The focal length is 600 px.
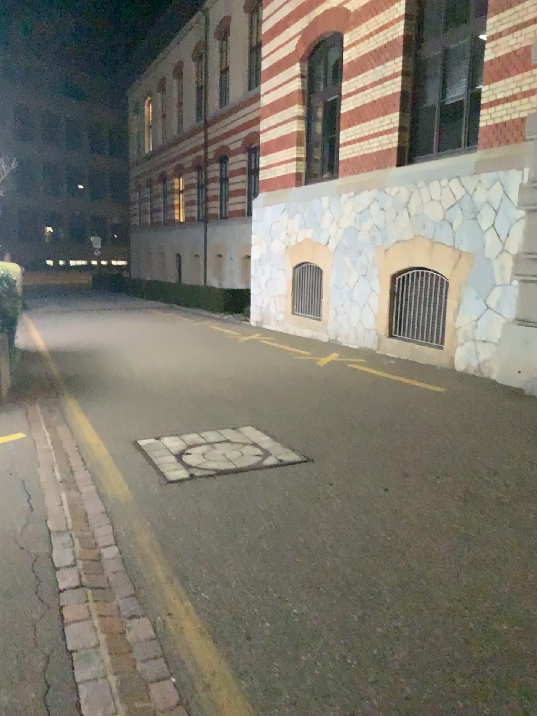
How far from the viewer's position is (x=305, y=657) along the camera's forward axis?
225 centimetres

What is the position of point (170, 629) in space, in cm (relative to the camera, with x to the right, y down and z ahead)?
(-39, 113, 242)

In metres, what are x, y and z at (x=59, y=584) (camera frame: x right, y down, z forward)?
(-0.94, 1.06, 2.69)

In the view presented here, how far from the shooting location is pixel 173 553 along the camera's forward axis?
3.04 meters

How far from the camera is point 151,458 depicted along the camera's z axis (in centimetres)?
447

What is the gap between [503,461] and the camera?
4328 millimetres

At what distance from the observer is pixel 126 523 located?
3.39 metres

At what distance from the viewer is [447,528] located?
130 inches

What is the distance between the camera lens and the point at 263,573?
9.36 feet

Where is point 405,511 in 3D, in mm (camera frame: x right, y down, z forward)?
(818, 957, 3529)

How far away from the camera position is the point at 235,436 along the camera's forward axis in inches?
196

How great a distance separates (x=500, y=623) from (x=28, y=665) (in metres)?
1.84

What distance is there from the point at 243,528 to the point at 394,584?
3.07 ft

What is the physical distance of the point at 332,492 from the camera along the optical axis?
151 inches

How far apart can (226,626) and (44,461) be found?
94.8 inches

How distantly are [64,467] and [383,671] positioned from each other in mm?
2813

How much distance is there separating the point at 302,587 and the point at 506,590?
0.92 meters
